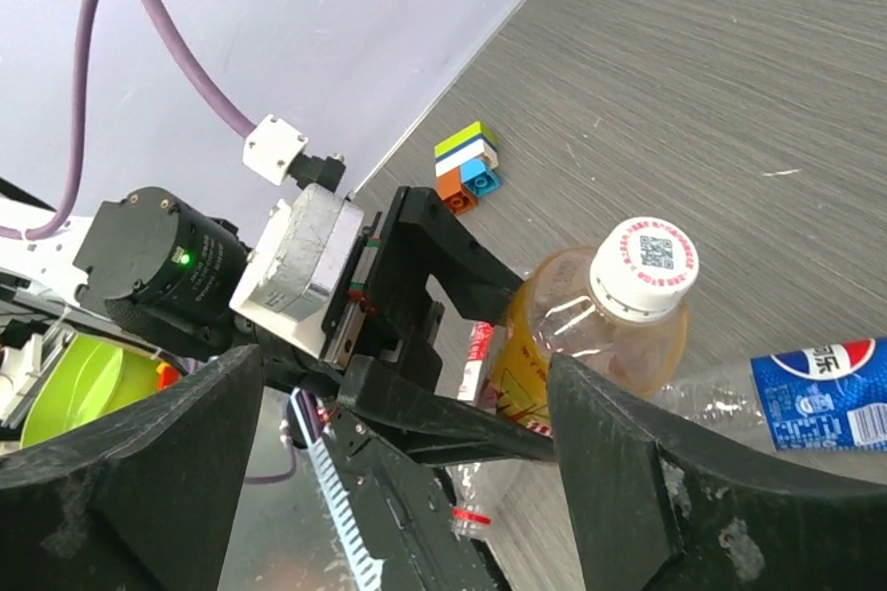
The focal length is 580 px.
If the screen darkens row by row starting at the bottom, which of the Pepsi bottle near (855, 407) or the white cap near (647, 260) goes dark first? The Pepsi bottle.
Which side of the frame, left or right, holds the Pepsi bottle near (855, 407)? Right.
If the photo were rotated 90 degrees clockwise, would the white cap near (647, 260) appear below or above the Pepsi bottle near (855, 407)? Above.
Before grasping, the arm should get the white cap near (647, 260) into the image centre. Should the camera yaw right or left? Right.
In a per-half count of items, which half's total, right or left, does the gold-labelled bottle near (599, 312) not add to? Left.
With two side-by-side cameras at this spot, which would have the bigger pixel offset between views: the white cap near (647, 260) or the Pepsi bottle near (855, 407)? The white cap.
